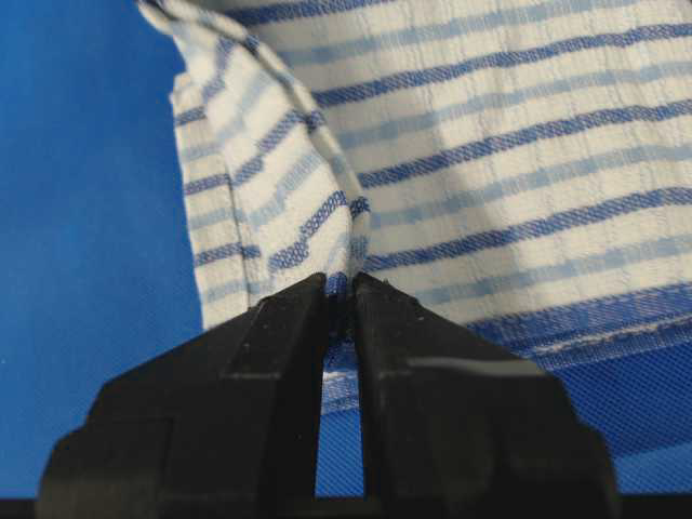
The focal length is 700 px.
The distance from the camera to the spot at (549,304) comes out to 21 cm.
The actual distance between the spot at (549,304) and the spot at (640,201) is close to 4 cm.
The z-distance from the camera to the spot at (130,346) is 25 cm.
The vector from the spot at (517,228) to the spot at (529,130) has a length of 3 cm.
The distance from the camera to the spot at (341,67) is 24 cm.
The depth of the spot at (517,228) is 22 cm.
